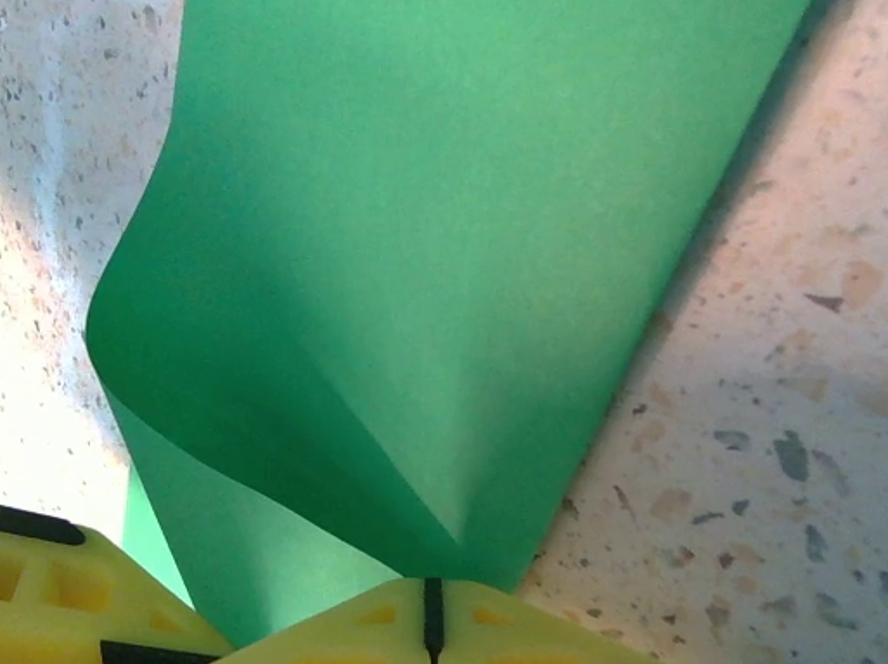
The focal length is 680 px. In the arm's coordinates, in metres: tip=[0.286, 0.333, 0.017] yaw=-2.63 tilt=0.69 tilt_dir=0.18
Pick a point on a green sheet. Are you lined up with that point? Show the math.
Green sheet: at (445, 154)
Where the gripper would land if lowered straight down: (471, 589)
Error right in the picture ≈ -0.003 m
Error up in the picture ≈ 0.060 m
Picture right, in the arm's axes = (cos(yaw), sin(yaw)) = (cos(-2.63), sin(-2.63)) = (-0.872, -0.490)
Picture up, in the arm's axes = (-sin(yaw), cos(yaw)) = (0.490, -0.872)
Move = error right * picture right + error up * picture up = -0.003 * (-0.872, -0.490) + 0.060 * (0.490, -0.872) = (0.032, -0.051) m
New position = tip + move = (0.286, 0.333) + (0.032, -0.051) = (0.318, 0.282) m
Distance to move = sqrt(0.032^2 + (-0.051)^2) = 0.060 m
Lined up (within 0.02 m)? 0.060 >= 0.02, so no
